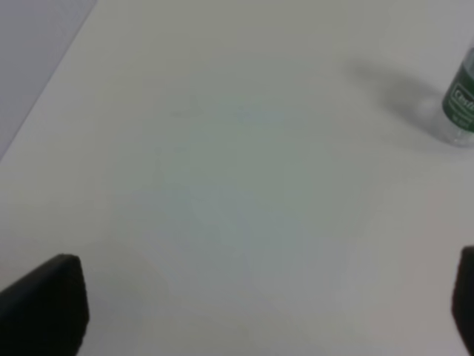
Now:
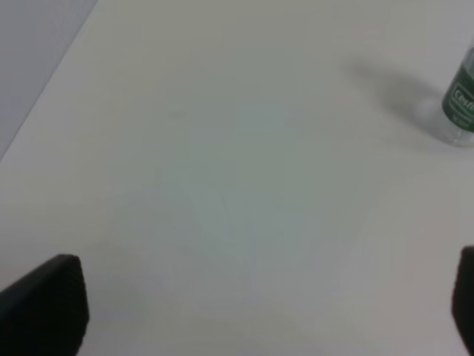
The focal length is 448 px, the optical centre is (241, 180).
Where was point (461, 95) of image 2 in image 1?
[460, 95]
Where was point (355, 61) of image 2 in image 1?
[355, 61]
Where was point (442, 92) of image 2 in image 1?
[442, 92]
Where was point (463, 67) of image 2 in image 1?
[463, 67]
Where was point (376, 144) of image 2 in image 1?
[376, 144]
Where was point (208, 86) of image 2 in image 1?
[208, 86]
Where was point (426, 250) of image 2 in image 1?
[426, 250]
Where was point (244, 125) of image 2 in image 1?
[244, 125]
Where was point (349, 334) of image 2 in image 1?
[349, 335]
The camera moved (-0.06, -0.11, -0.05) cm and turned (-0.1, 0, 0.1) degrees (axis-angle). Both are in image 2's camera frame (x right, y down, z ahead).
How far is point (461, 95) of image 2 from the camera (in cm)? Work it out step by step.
In image 1: (460, 95)
Lens distortion: small
Corrected for the turn = (460, 95) rotated by (0.1, 0, -0.1) degrees = (460, 94)
Shift in x = 460 − 461 = -1 px, too small to triangulate
Depth by eye ≈ 40.6 cm
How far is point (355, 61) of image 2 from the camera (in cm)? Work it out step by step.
In image 1: (355, 61)
Lens distortion: small
Corrected for the turn = (355, 61) rotated by (0.1, 0, -0.1) degrees = (355, 60)
Shift in y = 60 − 61 = -1 px, too small to triangulate
Depth by eye ≈ 53.1 cm
